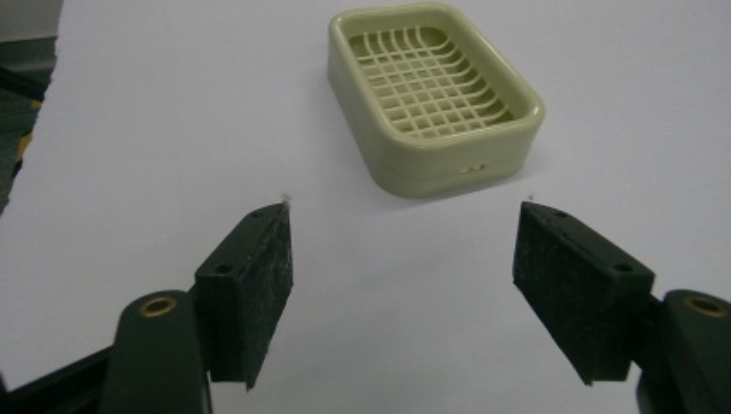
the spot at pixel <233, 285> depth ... 2.6 inches
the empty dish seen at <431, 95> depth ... 8.0 inches
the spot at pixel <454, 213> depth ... 7.1 inches
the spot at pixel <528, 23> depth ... 11.4 inches
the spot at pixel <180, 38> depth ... 10.0 inches
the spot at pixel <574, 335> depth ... 3.1 inches
